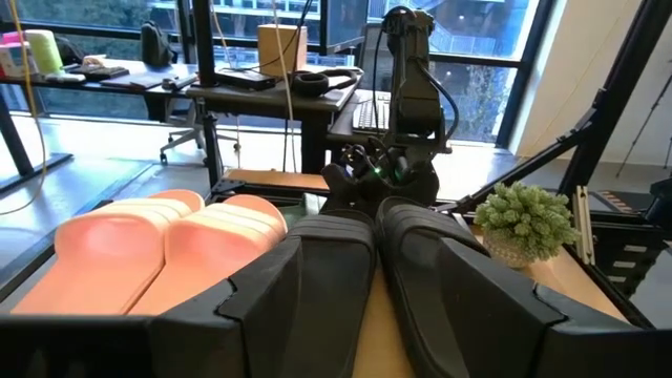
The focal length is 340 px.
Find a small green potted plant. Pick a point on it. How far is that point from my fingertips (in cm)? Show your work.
Where the fingertips would meet: pixel (370, 252), depth ≈ 11.0 cm
Small green potted plant: pixel (522, 218), depth ≈ 55.0 cm
Ahead = object depth − fingertip depth = 55.0 − 11.0 = 44.0 cm
Right of the fingertips ≈ 28.8 cm
Down from the fingertips ≈ 2.4 cm
Total distance = √(ahead² + right² + down²) = √(44.0² + 28.8² + 2.4²) = 52.6 cm
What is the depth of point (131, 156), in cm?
286.0
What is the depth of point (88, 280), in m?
0.278
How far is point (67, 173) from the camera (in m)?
2.569
